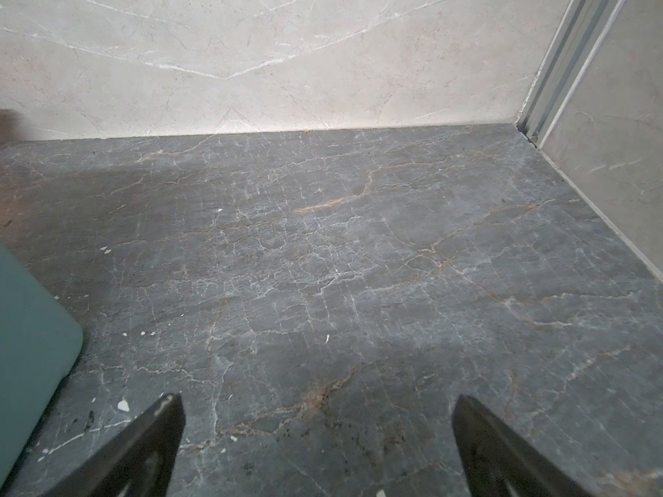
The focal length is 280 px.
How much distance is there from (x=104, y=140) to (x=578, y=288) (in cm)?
57.2

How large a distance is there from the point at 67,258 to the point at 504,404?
363 millimetres

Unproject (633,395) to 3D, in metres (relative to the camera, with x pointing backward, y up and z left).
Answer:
(-0.171, -0.081, -0.178)

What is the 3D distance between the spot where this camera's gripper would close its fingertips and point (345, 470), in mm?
80

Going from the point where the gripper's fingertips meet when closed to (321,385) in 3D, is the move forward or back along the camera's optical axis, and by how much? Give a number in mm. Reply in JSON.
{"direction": "forward", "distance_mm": 80}

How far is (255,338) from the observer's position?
0.196m

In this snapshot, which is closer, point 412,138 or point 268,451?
point 268,451

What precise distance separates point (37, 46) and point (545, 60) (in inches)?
25.99

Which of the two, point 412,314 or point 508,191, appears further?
point 508,191

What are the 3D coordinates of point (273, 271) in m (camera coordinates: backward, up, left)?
(-0.234, -0.019, 0.050)

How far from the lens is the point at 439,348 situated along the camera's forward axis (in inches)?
7.47

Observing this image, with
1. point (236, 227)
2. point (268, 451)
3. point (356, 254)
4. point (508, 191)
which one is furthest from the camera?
point (508, 191)

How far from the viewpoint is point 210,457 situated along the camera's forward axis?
151mm

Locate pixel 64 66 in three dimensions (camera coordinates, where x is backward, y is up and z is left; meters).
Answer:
(-0.363, 0.230, 0.361)

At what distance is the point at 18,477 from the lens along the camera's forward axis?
0.485 feet

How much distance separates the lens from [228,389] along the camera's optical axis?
0.571 ft

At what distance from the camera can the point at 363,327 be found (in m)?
0.201

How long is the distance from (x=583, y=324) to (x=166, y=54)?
51.1cm

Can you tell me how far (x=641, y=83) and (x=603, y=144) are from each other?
0.060 m

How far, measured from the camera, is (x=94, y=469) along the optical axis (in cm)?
6.0

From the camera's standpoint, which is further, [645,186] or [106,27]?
[106,27]

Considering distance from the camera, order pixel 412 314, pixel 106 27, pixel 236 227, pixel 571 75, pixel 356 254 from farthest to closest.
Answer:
1. pixel 571 75
2. pixel 106 27
3. pixel 236 227
4. pixel 356 254
5. pixel 412 314

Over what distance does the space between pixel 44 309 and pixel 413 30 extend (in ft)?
1.439

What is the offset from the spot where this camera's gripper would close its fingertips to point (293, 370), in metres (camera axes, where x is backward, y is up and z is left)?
(-0.086, -0.024, 0.023)

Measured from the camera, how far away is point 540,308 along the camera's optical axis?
0.685 feet

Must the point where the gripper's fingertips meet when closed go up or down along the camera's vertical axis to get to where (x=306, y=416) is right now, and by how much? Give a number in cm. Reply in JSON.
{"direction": "down", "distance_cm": 4.2}

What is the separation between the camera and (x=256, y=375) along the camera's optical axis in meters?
0.179
